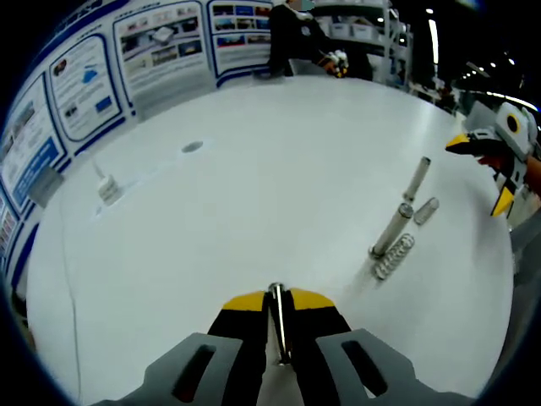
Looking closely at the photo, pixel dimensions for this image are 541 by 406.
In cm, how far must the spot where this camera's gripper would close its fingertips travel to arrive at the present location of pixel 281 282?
1.1

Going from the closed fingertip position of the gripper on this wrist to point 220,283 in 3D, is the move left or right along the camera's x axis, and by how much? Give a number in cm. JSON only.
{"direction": "left", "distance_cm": 4.5}

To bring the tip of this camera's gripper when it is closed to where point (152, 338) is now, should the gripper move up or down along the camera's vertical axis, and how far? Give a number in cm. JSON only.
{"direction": "down", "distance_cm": 4.9}

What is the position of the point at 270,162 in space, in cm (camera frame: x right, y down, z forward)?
(-0.3, -5.9, 23.3)

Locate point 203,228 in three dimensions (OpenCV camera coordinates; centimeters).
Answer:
(-6.9, 2.1, 16.6)

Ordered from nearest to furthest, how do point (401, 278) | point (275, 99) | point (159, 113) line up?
1. point (401, 278)
2. point (275, 99)
3. point (159, 113)

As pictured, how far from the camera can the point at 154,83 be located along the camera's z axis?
3.740 ft

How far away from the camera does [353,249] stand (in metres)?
0.140

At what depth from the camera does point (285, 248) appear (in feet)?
0.483

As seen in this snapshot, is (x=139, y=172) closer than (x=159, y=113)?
Yes

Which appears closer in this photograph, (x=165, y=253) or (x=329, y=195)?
(x=165, y=253)

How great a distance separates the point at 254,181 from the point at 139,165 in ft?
0.856

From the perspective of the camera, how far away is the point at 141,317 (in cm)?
10.2

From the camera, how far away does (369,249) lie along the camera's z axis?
136 mm

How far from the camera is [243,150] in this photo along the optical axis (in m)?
0.261

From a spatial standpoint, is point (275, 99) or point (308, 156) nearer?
point (308, 156)

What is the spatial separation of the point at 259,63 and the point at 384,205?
242.5 centimetres

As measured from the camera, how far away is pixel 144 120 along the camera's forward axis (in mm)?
589

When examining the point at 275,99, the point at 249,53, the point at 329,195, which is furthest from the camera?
the point at 249,53

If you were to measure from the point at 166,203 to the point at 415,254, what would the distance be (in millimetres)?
281

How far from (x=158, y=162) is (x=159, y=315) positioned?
0.261 metres

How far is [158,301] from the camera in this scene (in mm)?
115

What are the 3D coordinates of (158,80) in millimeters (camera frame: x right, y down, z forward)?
(-1124, -1236, 1154)

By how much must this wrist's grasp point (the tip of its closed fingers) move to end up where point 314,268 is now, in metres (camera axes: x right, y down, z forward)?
(0.028, -0.010, 0.017)

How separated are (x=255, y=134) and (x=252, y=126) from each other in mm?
43

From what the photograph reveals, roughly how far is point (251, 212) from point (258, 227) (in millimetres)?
20

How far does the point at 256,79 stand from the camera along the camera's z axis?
2.259 feet
